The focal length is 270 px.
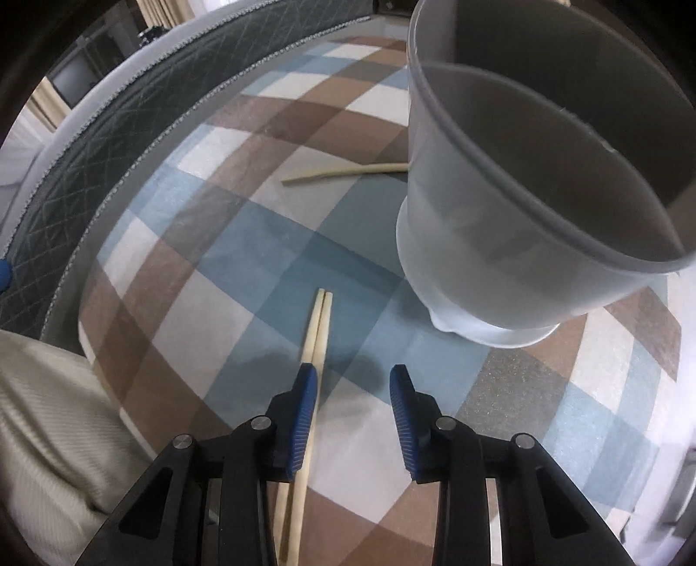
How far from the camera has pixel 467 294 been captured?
0.091 metres

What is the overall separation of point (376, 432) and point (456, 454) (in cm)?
6.6

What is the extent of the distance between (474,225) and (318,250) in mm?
111

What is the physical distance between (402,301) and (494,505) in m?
0.137

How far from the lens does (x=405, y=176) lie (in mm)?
171

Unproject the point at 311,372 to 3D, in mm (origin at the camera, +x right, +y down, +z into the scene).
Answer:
(-18, 30, 110)

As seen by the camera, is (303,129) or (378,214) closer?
(378,214)

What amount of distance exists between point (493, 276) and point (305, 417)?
0.079 metres

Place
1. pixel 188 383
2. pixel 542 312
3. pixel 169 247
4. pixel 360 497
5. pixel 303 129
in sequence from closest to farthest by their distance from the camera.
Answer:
pixel 542 312
pixel 360 497
pixel 188 383
pixel 169 247
pixel 303 129

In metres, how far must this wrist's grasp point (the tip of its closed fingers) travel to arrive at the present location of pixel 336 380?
0.013

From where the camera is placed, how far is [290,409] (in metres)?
0.084

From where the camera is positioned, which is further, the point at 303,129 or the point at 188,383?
the point at 303,129

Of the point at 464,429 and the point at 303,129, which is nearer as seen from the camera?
the point at 464,429

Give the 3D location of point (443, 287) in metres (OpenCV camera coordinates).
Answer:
(0.035, -0.006, 0.103)

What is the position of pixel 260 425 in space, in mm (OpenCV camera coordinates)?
(-29, 38, 73)

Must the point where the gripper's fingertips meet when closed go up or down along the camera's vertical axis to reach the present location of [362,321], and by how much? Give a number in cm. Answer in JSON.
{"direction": "up", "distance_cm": 2.7}

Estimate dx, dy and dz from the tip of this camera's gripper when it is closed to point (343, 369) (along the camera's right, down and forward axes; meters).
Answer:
(-0.007, -0.002, 0.007)

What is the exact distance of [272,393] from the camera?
13.5 centimetres

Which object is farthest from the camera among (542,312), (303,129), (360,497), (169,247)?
(303,129)

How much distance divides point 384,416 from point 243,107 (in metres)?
0.323

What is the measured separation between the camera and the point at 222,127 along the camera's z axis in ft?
0.703

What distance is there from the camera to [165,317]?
6.08 inches

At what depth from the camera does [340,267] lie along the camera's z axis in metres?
0.154

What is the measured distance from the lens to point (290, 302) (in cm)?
15.0

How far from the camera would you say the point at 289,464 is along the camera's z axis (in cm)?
6.1

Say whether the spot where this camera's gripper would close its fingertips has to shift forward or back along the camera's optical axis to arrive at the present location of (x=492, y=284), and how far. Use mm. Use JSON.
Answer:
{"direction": "back", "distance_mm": 54}

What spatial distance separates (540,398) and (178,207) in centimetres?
29.9
